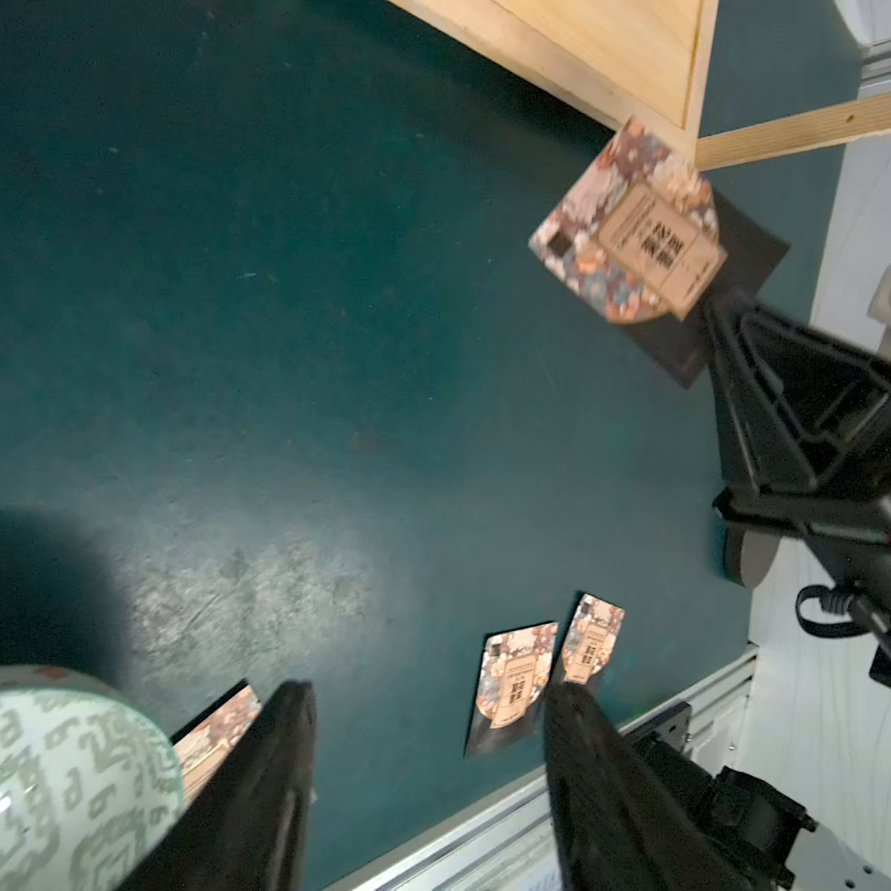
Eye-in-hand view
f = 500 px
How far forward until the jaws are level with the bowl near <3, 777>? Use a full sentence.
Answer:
Counting only the direction the gripper points, the bowl near <3, 777> is ahead of the jaw tips by 5.0 centimeters.
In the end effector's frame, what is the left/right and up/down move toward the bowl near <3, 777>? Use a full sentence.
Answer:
Pointing the fingers straight at the bowl near <3, 777> calls for a shift of 16.2 centimeters left and 10.6 centimeters down.
